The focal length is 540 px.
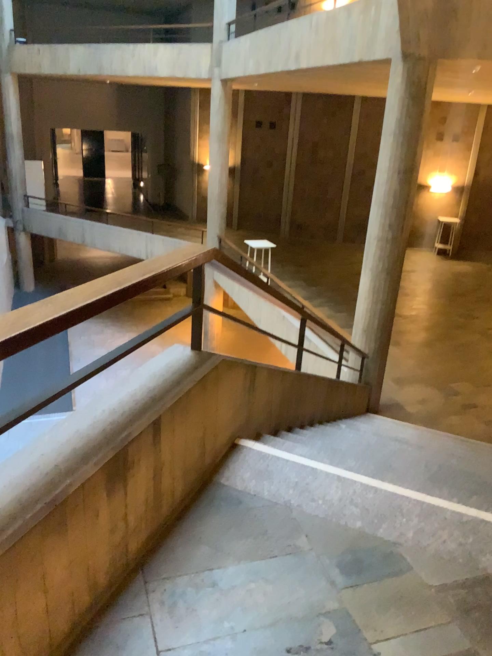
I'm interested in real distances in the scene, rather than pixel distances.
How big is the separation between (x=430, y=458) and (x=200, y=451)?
171 cm

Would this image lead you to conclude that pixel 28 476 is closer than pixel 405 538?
Yes

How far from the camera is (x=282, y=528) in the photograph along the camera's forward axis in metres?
2.04

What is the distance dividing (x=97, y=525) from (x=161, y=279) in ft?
2.56

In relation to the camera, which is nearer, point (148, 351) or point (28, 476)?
point (28, 476)

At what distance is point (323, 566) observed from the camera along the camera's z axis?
187 centimetres

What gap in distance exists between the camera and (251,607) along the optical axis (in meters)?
1.68

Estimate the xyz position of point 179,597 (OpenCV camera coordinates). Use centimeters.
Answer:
(-21, 87, 171)

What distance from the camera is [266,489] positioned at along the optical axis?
2234 millimetres

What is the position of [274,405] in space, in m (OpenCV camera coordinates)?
(0.17, 0.49, 3.15)

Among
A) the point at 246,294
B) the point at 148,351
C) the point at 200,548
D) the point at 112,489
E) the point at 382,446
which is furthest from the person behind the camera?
the point at 382,446

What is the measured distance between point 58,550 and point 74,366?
495 mm

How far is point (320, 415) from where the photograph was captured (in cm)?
383

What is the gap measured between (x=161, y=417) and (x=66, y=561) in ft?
1.69

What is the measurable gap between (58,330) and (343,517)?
135 centimetres

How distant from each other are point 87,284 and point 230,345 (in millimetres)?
1217

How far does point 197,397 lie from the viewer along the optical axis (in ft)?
6.82

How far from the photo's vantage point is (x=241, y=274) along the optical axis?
2.63 m

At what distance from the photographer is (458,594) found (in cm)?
180

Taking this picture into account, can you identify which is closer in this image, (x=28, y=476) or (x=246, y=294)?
(x=28, y=476)

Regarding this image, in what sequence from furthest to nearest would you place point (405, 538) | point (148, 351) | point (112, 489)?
1. point (148, 351)
2. point (405, 538)
3. point (112, 489)

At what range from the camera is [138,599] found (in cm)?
169

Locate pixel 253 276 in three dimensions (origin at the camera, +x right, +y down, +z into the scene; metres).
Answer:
(0.04, -0.21, 2.64)
